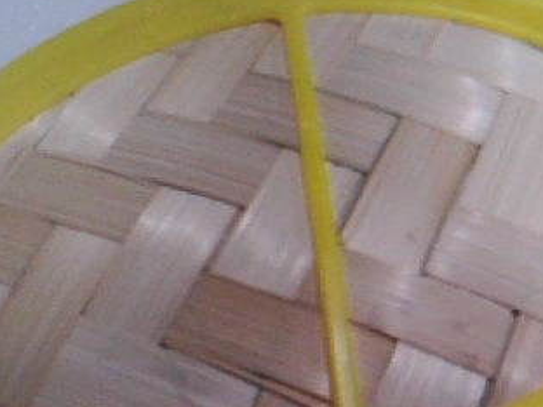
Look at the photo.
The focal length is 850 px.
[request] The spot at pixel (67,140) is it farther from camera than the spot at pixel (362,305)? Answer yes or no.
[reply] Yes.
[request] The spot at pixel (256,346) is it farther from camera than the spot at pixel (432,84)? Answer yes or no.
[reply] No.
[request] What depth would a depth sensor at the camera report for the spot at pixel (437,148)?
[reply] 15.5 centimetres.
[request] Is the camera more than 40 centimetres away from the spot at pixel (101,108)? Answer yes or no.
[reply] No.
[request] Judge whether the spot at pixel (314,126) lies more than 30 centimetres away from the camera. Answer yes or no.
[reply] No.
